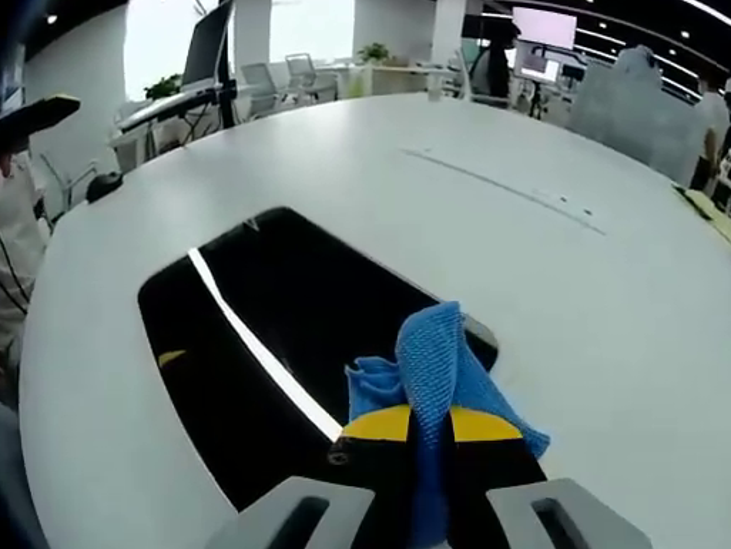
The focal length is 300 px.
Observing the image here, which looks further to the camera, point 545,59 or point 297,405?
point 545,59

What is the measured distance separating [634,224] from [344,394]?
38.7 centimetres

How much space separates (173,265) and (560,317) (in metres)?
0.30

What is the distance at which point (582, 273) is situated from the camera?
198 mm

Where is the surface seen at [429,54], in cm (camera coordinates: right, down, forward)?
(114.4, -466.0, 501.5)

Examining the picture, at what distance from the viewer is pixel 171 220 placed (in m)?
0.29

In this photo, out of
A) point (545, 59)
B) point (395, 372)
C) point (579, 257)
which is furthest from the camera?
point (545, 59)

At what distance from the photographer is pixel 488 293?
0.19 meters

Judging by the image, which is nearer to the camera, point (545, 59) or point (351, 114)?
point (351, 114)

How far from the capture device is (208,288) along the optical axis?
0.20m

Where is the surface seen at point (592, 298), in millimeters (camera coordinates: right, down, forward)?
(167, 19, 176)

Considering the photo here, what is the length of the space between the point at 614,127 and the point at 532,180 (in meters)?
0.67

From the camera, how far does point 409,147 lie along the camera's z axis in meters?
0.41

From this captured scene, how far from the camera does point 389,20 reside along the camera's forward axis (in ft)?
13.73

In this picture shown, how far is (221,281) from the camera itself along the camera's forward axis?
0.658ft

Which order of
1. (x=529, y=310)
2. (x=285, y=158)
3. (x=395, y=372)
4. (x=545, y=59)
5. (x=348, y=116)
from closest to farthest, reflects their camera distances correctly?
(x=395, y=372), (x=529, y=310), (x=285, y=158), (x=348, y=116), (x=545, y=59)

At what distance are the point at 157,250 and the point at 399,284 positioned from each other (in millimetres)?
239

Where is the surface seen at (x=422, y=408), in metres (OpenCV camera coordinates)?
(0.020, 0.050, 0.102)

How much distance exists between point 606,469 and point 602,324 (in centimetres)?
10.6

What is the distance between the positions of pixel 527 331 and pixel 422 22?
22.527 ft

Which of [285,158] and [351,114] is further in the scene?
[351,114]

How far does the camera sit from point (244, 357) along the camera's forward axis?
0.15m

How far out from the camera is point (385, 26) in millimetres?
4221
